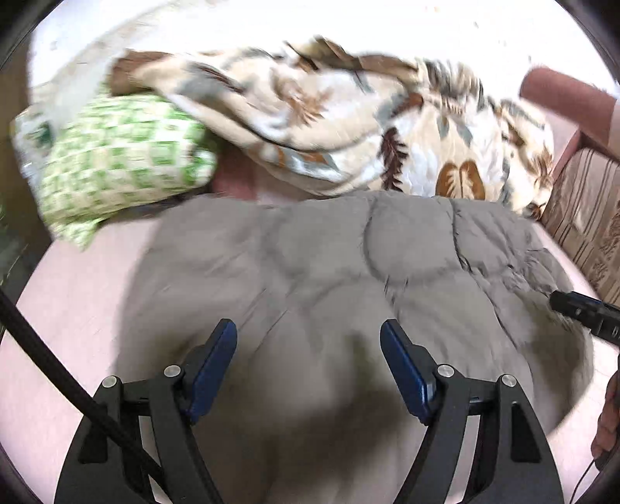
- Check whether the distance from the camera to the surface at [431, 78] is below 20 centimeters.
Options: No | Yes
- No
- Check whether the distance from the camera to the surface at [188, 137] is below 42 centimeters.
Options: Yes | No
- Yes
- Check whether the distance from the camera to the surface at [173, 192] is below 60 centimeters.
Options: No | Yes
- Yes
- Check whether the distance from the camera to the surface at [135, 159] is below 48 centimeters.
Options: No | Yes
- Yes
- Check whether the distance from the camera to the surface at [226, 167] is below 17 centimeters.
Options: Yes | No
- No
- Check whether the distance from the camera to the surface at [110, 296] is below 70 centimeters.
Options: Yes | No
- Yes
